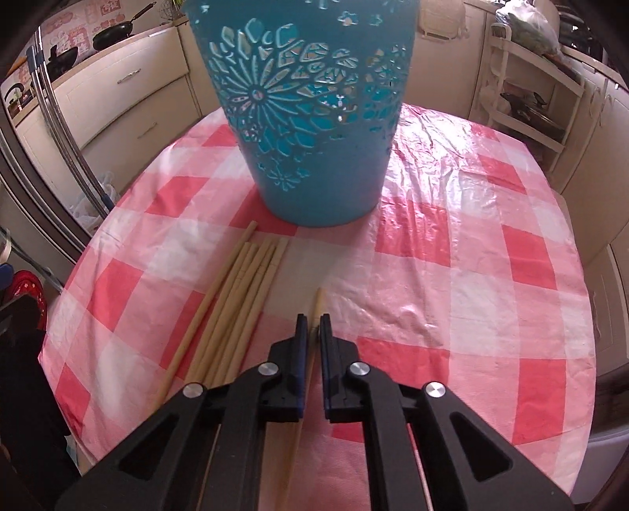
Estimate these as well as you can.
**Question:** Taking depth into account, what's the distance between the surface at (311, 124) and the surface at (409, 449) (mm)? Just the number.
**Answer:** 125

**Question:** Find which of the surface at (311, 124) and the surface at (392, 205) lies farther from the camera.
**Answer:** surface at (392, 205)

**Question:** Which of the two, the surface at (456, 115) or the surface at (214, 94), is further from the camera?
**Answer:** surface at (214, 94)

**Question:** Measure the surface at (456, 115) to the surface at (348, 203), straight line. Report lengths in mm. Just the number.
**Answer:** 1063

